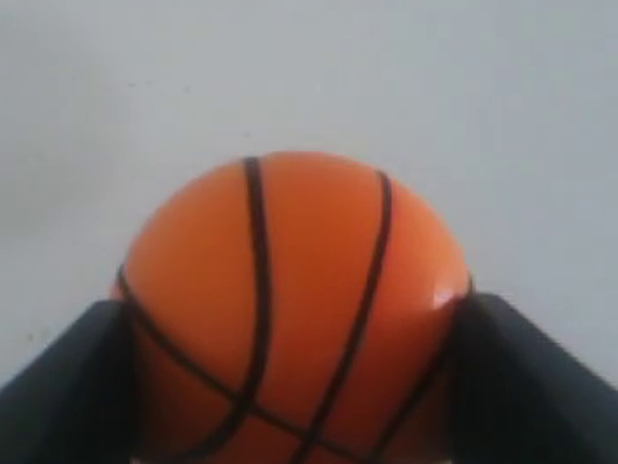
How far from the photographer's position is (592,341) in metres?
0.302

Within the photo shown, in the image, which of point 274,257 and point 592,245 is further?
point 592,245

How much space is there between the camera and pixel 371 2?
193mm

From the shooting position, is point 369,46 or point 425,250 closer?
point 425,250

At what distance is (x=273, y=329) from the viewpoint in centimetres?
10.6

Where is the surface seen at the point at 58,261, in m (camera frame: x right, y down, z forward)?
(-0.059, 0.007, 0.203)

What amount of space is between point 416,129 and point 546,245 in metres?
0.069

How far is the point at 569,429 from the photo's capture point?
83 mm

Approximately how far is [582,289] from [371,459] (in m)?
0.190

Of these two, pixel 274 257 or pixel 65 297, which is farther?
pixel 65 297

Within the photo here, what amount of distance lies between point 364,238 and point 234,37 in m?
0.090

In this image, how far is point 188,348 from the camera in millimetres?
108

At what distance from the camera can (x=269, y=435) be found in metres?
0.107

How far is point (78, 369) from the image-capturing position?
93mm

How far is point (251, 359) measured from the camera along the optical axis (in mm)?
106

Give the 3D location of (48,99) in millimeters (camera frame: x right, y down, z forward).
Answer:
(-55, -28, 179)

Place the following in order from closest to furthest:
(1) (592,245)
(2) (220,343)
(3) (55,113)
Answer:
(2) (220,343) → (3) (55,113) → (1) (592,245)

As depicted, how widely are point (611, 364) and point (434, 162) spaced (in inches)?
5.10

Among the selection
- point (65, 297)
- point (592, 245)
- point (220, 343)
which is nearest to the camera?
point (220, 343)

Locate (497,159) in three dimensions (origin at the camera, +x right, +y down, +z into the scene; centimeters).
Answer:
(5.1, -2.0, 23.6)

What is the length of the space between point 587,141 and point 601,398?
16.7 cm

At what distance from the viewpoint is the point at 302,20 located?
0.621 feet

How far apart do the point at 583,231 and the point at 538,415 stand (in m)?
0.189
